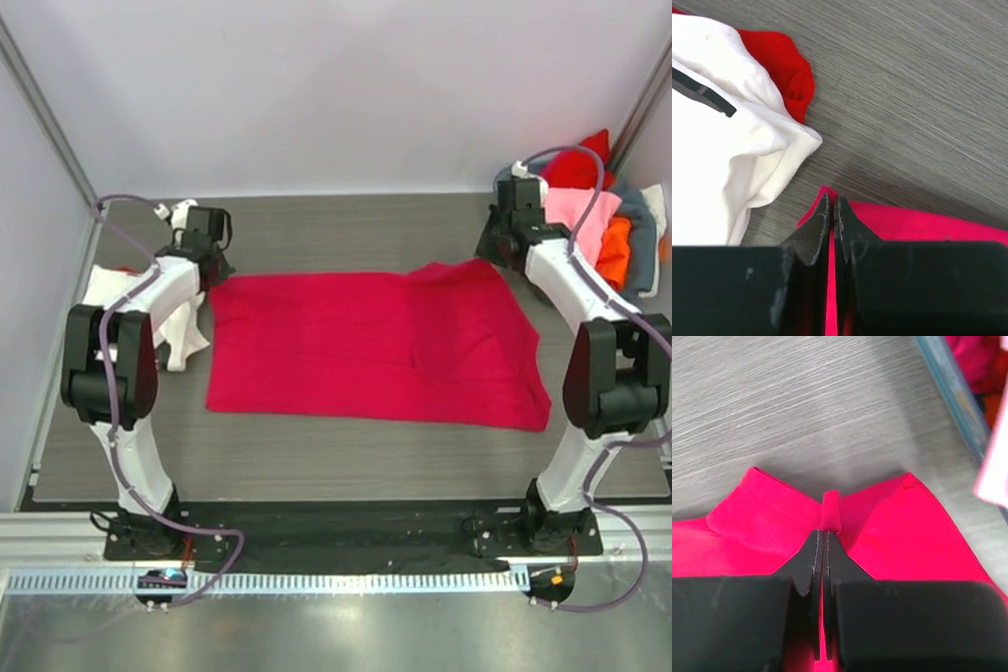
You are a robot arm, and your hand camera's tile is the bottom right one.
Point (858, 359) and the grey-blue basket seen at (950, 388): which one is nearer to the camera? That would be the grey-blue basket seen at (950, 388).
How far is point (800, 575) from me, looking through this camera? I'd say 8.3 centimetres.
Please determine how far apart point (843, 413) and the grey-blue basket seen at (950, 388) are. Around 11.0 centimetres.
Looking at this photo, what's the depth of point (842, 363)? It's about 25.5 centimetres away.
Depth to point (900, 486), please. 24.9 centimetres or so.
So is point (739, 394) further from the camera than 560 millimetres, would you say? Nope.
